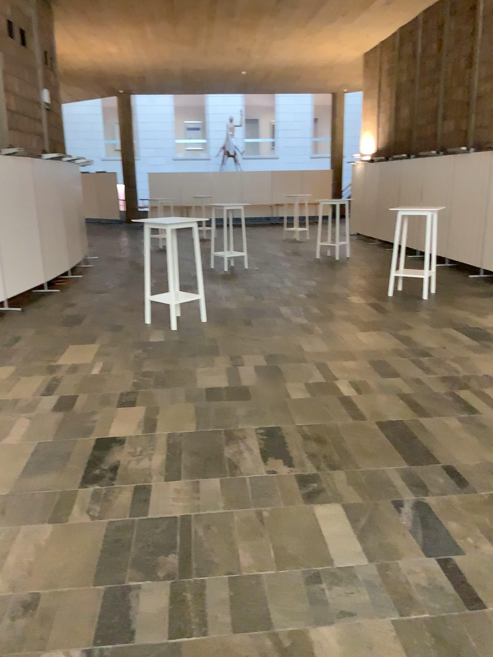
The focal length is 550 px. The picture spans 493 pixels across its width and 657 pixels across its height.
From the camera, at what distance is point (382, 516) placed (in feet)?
8.64

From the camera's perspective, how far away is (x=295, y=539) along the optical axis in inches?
97.4

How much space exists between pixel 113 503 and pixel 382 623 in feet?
4.63

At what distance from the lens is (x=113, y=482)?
2.95 meters

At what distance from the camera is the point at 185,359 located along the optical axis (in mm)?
4930

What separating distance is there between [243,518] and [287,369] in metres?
2.13

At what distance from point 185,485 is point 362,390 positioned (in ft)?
5.88

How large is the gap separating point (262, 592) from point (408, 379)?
2.62 metres

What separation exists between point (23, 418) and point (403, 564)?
2.66m

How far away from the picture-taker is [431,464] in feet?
10.1

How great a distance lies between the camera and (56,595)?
2160 mm

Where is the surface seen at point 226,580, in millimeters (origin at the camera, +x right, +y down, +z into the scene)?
(-79, 1057, 2229)

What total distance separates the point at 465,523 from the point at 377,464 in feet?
2.03

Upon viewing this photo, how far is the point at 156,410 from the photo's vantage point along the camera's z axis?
3.89 metres

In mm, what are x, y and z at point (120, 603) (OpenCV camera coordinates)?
(-483, 1092, 2115)

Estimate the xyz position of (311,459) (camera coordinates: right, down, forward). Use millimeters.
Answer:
(379, 803, 3174)

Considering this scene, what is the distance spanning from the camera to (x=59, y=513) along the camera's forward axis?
106 inches

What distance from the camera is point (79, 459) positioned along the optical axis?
3197 millimetres
